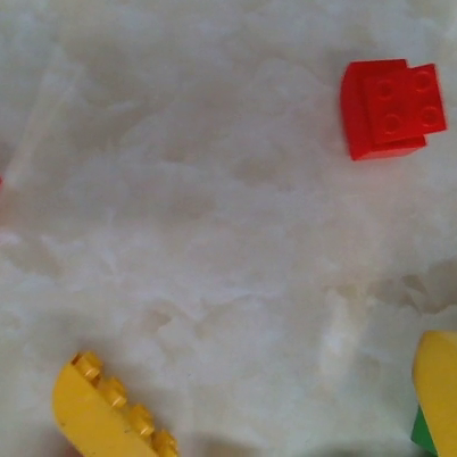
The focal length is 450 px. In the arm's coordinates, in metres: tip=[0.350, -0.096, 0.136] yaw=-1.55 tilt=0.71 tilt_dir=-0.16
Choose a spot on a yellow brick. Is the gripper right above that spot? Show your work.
Yellow brick: pixel (110, 416)
Going straight down, the gripper lands at: (149, 321)
Offset right in the picture ≈ -0.017 m
Offset up in the picture ≈ -0.034 m
Picture right, in the arm's axes = (cos(yaw), sin(yaw)) = (cos(-1.55), sin(-1.55)) = (0.021, -1.000)
Picture up, in the arm's axes = (-sin(yaw), cos(yaw)) = (1.000, 0.021)
Move = offset right · picture right + offset up · picture up = -0.017 · (0.021, -1.000) + (-0.034) · (1.000, 0.021) = (-0.034, 0.016) m
New position = tip + move = (0.350, -0.096) + (-0.034, 0.016) = (0.316, -0.080) m
Distance to move = √((-0.034)² + 0.016²) = 0.038 m
Lined up (within 0.02 m)? 0.038 ≥ 0.02, so no
